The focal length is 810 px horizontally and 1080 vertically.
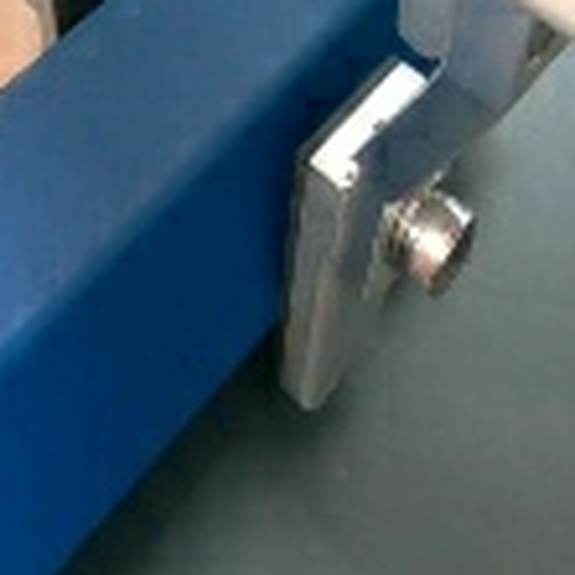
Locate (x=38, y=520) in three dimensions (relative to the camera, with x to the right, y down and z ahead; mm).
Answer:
(-32, 23, 101)

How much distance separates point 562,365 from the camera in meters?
0.160

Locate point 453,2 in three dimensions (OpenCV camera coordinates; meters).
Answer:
(0.020, -0.026, 0.104)

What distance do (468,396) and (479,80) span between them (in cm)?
6.2

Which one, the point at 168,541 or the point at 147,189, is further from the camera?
the point at 168,541

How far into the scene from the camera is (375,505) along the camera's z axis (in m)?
0.142

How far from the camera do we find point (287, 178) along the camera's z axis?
0.393 ft

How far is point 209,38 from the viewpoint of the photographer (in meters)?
0.115

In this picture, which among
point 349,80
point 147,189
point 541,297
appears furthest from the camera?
point 541,297

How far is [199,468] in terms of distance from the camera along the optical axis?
140 millimetres

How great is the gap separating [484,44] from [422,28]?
0.55 inches

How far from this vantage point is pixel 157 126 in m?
0.106

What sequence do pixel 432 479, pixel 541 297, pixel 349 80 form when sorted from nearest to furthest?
pixel 349 80
pixel 432 479
pixel 541 297

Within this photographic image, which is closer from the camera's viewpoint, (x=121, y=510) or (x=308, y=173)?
(x=308, y=173)

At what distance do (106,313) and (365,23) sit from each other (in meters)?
0.052

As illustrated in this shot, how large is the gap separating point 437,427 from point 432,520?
0.014 m

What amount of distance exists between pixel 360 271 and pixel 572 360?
6.4 cm

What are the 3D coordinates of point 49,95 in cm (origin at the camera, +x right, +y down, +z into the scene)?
(-3.2, -2.0, 10.8)

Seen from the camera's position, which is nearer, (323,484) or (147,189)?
(147,189)

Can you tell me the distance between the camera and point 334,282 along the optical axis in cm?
11.3

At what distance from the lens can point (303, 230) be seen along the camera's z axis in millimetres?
112

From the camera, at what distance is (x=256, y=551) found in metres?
0.135
